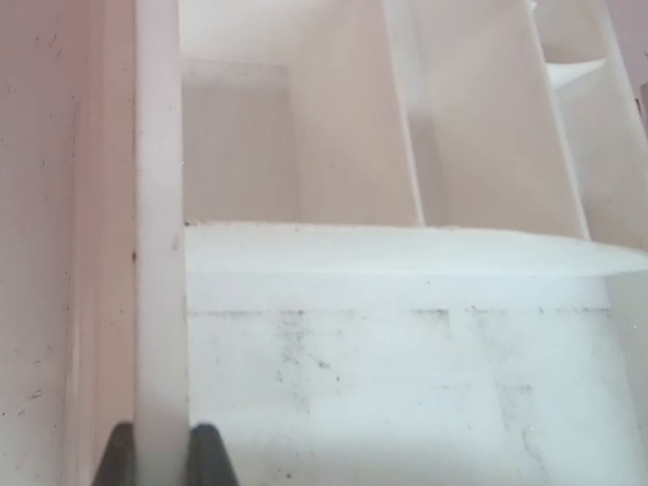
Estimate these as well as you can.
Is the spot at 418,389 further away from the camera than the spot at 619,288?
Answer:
no
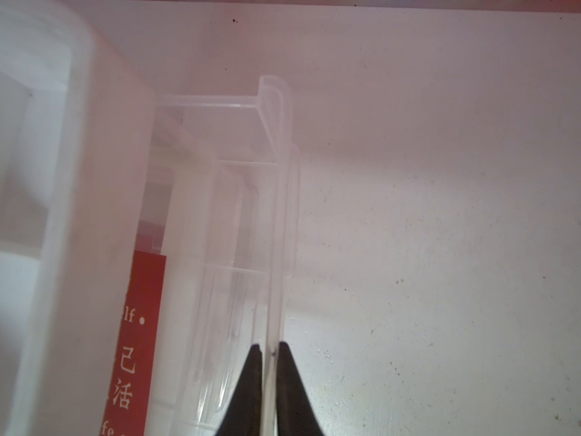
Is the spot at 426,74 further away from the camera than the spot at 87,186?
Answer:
yes
